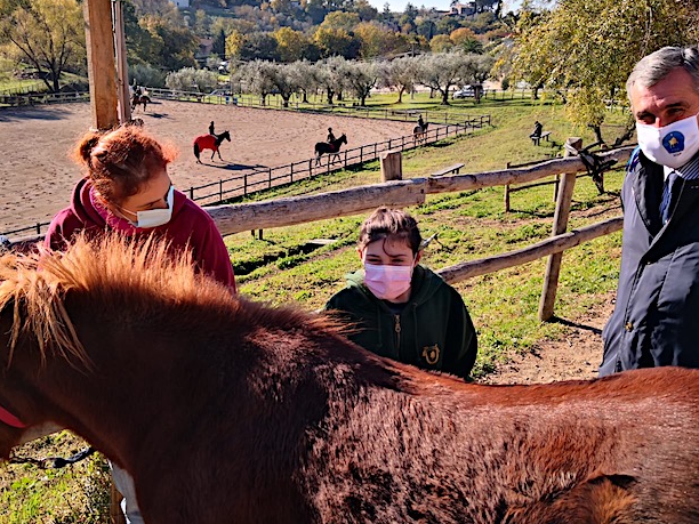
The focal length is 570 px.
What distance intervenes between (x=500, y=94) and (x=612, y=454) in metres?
71.9

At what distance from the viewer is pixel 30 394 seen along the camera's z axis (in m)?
1.85

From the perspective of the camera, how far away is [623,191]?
2.50 meters

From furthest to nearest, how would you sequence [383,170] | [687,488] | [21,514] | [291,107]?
[291,107] > [383,170] > [21,514] > [687,488]

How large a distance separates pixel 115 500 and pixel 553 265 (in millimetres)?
4937

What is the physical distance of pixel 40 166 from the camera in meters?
27.0

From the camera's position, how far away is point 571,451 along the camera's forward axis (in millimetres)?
1323

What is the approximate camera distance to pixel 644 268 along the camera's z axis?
223 cm

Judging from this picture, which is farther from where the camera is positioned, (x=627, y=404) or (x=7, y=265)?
(x=7, y=265)

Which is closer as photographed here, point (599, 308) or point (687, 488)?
point (687, 488)

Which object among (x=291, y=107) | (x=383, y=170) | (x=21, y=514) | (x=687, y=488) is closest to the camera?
(x=687, y=488)

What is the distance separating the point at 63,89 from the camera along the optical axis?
2156 inches

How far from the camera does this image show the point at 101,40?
2.71 meters

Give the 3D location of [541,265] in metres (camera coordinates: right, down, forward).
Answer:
(2.92, 0.05, 8.79)

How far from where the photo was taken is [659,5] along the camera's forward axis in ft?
36.1

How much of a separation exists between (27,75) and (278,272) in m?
67.9

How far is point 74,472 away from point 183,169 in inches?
988

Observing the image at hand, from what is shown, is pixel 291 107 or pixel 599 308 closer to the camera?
pixel 599 308

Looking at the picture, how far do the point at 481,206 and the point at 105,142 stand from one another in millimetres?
14334

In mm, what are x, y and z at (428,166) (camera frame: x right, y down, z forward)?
(3668, -4474, 26520)

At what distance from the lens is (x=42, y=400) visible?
6.14 feet

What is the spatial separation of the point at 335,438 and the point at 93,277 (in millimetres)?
924

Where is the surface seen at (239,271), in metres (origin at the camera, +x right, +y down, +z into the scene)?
(-2.32, 0.19, 11.88)
